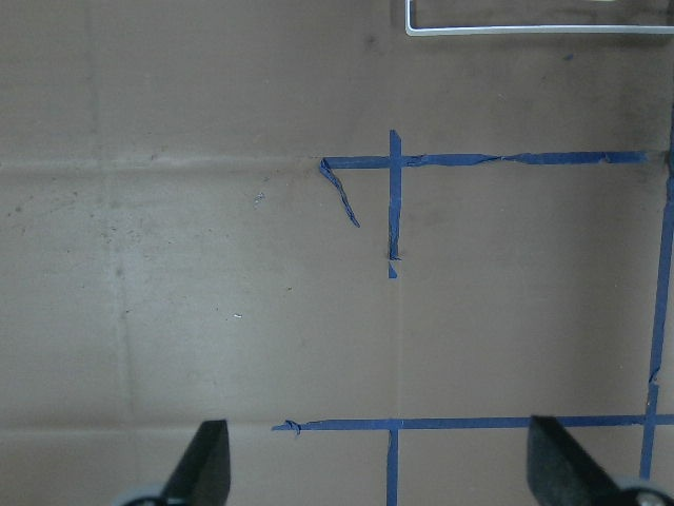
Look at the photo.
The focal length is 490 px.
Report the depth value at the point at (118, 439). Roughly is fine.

18in

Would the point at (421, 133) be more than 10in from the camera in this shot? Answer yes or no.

yes

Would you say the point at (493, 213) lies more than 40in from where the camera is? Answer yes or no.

no

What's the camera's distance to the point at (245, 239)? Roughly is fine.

17in

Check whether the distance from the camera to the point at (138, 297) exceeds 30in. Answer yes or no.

no

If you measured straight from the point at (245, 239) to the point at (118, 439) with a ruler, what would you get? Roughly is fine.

9in

